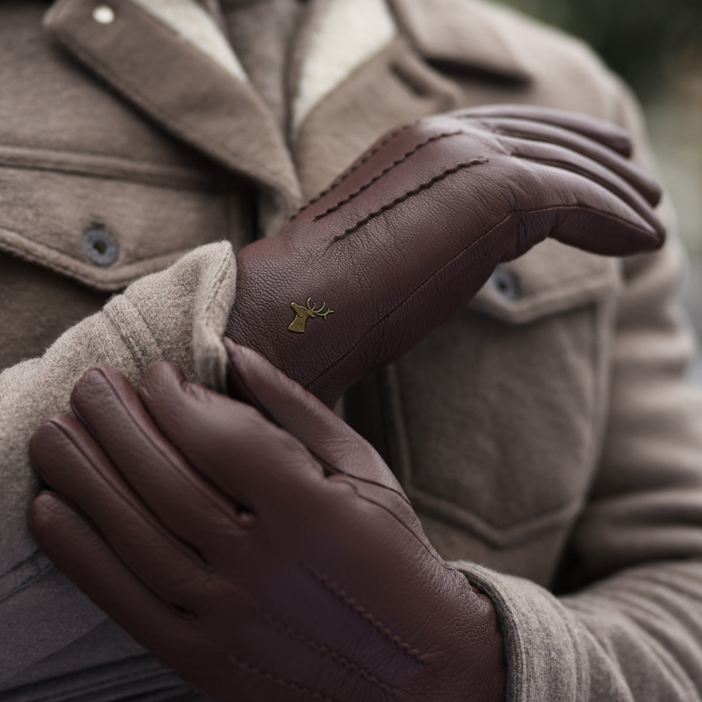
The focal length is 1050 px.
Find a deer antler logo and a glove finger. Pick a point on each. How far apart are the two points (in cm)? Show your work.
Deer antler logo: at (306, 314), depth ≈ 44.8 cm
Glove finger: at (157, 464), depth ≈ 41.0 cm
Offset across the image ≈ 8.2 cm
Depth offset = 44.8 - 41.0 = 3.8 cm
Total distance = √(offset across the image² + depth offset²) = √(8.2² + 3.8²) = 9.0 cm
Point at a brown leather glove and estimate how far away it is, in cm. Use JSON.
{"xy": [430, 235], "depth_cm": 46.5}
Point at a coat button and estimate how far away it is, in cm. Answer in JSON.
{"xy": [100, 245], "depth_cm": 51.9}
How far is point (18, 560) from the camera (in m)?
0.43
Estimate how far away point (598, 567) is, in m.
0.64
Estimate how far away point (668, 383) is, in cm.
67.1
